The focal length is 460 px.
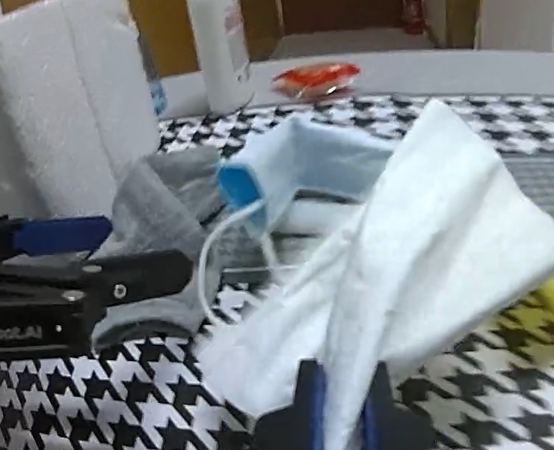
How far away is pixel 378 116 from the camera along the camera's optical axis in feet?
1.265

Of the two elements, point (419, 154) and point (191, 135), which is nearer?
point (419, 154)

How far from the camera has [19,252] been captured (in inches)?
8.15

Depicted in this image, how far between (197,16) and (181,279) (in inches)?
11.62

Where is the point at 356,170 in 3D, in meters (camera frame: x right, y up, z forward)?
(0.045, 0.032, 0.260)

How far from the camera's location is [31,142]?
0.229m

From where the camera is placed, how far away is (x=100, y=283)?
154mm

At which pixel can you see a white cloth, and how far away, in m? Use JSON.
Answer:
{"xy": [415, 239], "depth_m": 0.120}

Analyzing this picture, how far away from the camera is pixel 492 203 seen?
12.3 cm

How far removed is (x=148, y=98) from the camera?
38.3cm

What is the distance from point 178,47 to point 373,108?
147.7 cm

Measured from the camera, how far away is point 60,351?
0.127 m

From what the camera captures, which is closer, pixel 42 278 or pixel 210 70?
pixel 42 278

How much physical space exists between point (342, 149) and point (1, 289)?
190 mm

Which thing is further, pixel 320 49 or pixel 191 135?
pixel 320 49

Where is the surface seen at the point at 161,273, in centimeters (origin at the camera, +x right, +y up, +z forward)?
(-4.6, -1.9, 17.7)

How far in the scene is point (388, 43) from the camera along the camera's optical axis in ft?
10.596

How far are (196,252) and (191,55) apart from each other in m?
1.748
